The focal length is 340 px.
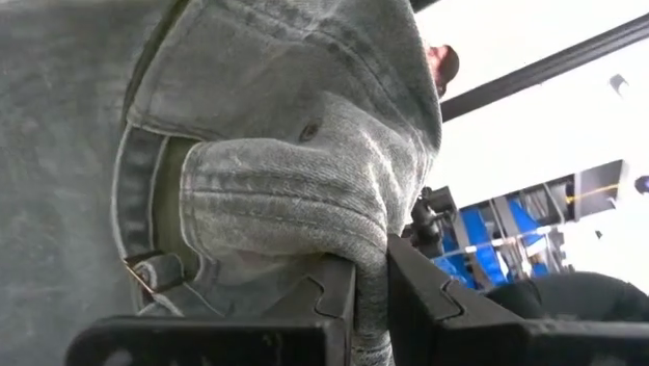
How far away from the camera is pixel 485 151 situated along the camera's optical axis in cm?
330.2

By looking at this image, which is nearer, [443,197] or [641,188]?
[443,197]

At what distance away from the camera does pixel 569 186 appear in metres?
3.343

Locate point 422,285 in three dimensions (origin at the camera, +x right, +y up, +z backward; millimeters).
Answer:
(20, -21, -68)

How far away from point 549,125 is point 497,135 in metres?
0.444

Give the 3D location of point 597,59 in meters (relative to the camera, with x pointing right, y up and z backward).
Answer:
(0.492, 0.222, -0.595)

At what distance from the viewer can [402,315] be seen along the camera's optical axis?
0.234ft

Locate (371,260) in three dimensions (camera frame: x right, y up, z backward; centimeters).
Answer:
(1.2, -2.0, -8.8)

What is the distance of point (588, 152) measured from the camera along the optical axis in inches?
120.13

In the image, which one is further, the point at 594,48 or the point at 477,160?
the point at 477,160

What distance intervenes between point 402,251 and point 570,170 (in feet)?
12.644

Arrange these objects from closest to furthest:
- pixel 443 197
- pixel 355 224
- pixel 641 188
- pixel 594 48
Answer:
pixel 355 224
pixel 594 48
pixel 443 197
pixel 641 188

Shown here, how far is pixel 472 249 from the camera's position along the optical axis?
12.361ft

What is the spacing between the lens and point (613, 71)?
277.5 centimetres

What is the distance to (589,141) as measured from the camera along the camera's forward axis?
3017 millimetres

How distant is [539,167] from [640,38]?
3.087 metres

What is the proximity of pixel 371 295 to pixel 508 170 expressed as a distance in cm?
370.9

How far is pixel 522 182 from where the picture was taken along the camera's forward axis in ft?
10.887

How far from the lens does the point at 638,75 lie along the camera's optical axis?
2.748 metres

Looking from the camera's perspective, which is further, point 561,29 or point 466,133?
point 466,133

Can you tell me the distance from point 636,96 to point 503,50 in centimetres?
120.6

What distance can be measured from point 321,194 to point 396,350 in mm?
41

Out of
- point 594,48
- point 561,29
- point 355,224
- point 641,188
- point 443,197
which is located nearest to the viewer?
point 355,224
